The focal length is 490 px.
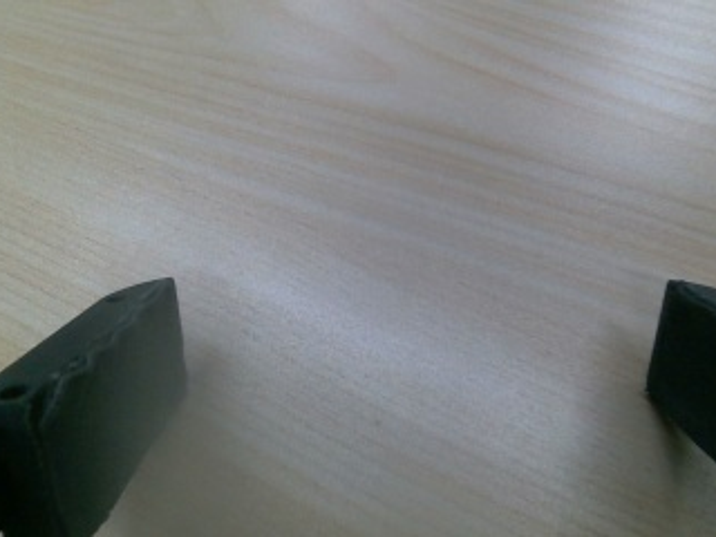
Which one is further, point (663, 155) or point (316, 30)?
point (316, 30)

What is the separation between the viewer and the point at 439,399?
0.333 ft

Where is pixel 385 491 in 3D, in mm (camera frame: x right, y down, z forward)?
(6, 43, 94)

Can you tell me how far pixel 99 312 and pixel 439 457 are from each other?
0.220ft

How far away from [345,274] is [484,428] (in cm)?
4.6

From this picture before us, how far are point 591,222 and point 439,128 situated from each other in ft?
0.156

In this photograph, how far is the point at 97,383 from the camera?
62 mm

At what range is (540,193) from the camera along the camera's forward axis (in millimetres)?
125

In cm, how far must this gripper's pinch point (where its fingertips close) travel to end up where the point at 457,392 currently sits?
2.4

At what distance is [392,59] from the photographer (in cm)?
14.8

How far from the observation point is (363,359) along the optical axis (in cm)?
10.6

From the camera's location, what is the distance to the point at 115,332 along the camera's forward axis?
6.7 centimetres

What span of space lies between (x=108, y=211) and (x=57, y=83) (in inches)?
2.04

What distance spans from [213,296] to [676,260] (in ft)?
0.365

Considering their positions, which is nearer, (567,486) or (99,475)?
(99,475)

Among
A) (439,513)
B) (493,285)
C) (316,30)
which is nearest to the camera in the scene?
(439,513)

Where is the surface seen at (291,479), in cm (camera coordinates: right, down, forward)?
(-1.3, 4.1, 9.5)

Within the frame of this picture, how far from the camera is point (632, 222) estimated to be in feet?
0.395

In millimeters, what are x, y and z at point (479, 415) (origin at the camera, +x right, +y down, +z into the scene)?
(25, 30, 100)

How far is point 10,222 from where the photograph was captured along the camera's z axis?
0.123 metres

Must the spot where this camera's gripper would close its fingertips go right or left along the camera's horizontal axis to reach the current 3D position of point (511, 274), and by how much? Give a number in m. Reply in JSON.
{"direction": "right", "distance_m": 0.024}

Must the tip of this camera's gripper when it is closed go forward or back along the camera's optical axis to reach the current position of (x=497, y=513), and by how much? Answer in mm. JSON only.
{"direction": "back", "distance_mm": 21}

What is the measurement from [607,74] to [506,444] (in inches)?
4.52

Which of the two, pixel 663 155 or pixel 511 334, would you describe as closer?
pixel 511 334

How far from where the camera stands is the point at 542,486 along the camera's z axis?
0.093 m

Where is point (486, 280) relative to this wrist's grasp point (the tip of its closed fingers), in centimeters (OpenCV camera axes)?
(1.8, -0.4, 0.2)

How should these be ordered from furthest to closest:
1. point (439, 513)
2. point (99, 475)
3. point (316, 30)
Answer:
1. point (316, 30)
2. point (439, 513)
3. point (99, 475)
